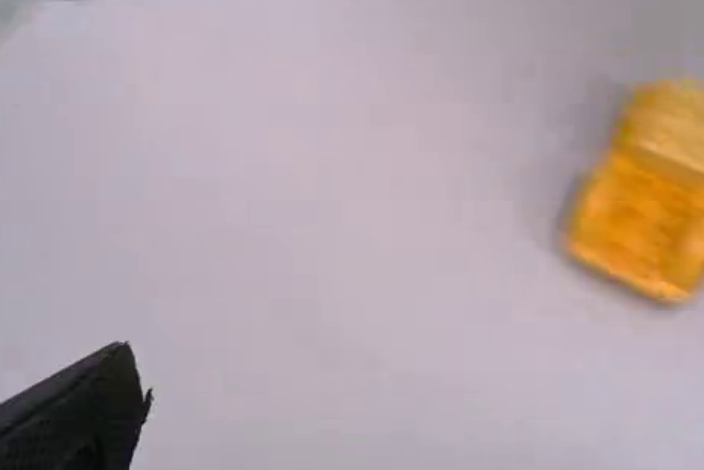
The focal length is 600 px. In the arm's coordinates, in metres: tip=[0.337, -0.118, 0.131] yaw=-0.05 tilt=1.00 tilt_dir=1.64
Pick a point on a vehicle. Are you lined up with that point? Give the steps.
Vehicle: pixel (665, 190)
Where the gripper would land, going straight down: (508, 452)
Offset right in the image ~ 0.074 m
Offset up in the image ~ 0.097 m
Image right, in the arm's axes = (cos(yaw), sin(yaw)) = (cos(-0.05), sin(-0.05)) = (0.999, -0.050)
Image up, in the arm's axes = (-sin(yaw), cos(yaw)) = (0.050, 0.999)
Move = offset right * image right + offset up * image up = 0.074 * (0.999, -0.050) + 0.097 * (0.050, 0.999) = (0.079, 0.093) m
New position = tip + move = (0.337, -0.118) + (0.079, 0.093) = (0.416, -0.025) m
Length of the move = sqrt(0.079**2 + 0.093**2) = 0.122 m
Lined up (within 0.02 m)? 0.122 >= 0.02, so no
